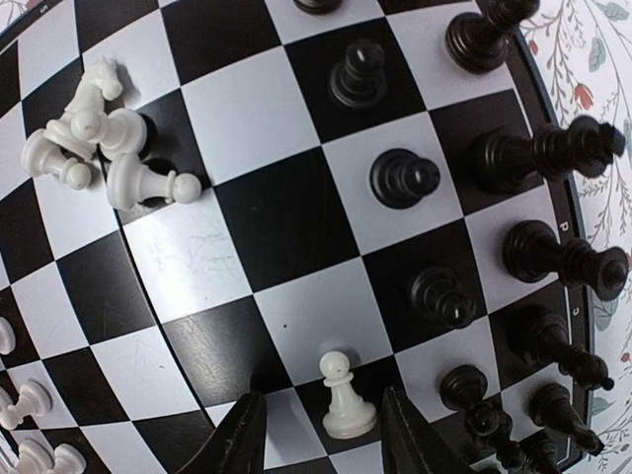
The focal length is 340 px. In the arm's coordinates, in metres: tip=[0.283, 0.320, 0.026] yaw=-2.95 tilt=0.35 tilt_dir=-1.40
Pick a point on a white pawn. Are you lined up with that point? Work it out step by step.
White pawn: pixel (352, 417)
Going straight down, the gripper lands at: (322, 406)
Error right in the picture ≈ 0.009 m
Error up in the picture ≈ -0.001 m
Picture right, in the arm's axes = (cos(yaw), sin(yaw)) = (cos(-2.95), sin(-2.95)) = (-0.982, -0.190)
Picture up, in the arm's axes = (-sin(yaw), cos(yaw)) = (0.190, -0.982)
Move = error right · picture right + error up · picture up = 0.009 · (-0.982, -0.190) + (-0.001) · (0.190, -0.982) = (-0.009, -0.001) m
Goal = tip + move = (0.283, 0.320) + (-0.009, -0.001) = (0.274, 0.319) m
Distance to move = √((-0.009)² + (-0.001)²) = 0.009 m
Lined up (within 0.02 m)? 0.009 < 0.02, so yes
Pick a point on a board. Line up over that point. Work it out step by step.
Board: pixel (156, 311)
Going straight down, the gripper lands at: (322, 406)
Error right in the picture ≈ -0.048 m
Error up in the picture ≈ 0.030 m
Picture right, in the arm's axes = (cos(yaw), sin(yaw)) = (cos(-2.95), sin(-2.95)) = (-0.982, -0.190)
Picture up, in the arm's axes = (-sin(yaw), cos(yaw)) = (0.190, -0.982)
Move = error right · picture right + error up · picture up = -0.048 · (-0.982, -0.190) + 0.030 · (0.190, -0.982) = (0.053, -0.020) m
Goal = tip + move = (0.283, 0.320) + (0.053, -0.020) = (0.336, 0.300) m
Distance to move = √(0.053² + (-0.020)²) = 0.057 m
Already lined up (within 0.02 m)? 0.057 ≥ 0.02, so no
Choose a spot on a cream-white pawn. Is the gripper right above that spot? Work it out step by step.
Cream-white pawn: pixel (42, 158)
Going straight down, the gripper lands at: (322, 406)
Error right in the picture ≈ -0.081 m
Error up in the picture ≈ 0.078 m
Picture right, in the arm's axes = (cos(yaw), sin(yaw)) = (cos(-2.95), sin(-2.95)) = (-0.982, -0.190)
Picture up, in the arm's axes = (-sin(yaw), cos(yaw)) = (0.190, -0.982)
Move = error right · picture right + error up · picture up = -0.081 · (-0.982, -0.190) + 0.078 · (0.190, -0.982) = (0.094, -0.061) m
Goal = tip + move = (0.283, 0.320) + (0.094, -0.061) = (0.377, 0.259) m
Distance to move = √(0.094² + (-0.061)²) = 0.112 m
Lined up (within 0.02 m)? 0.112 ≥ 0.02, so no
